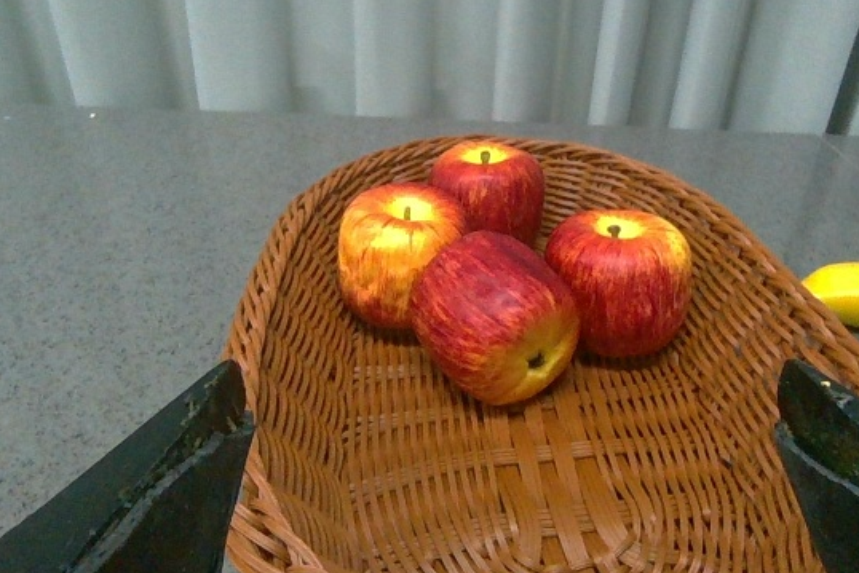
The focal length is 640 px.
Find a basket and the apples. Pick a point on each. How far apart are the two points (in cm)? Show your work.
Basket: at (570, 513), depth ≈ 23.9 cm
Apples: at (492, 315), depth ≈ 25.4 cm
Offset in the image plane ≈ 7.8 cm
Depth offset = 25.4 - 23.9 = 1.5 cm
Straight-line distance = √(offset in the image plane² + depth offset²) = √(7.8² + 1.5²) = 7.9 cm
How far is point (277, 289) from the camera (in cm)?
27.7
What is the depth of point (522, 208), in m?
0.355
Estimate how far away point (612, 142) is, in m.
0.613
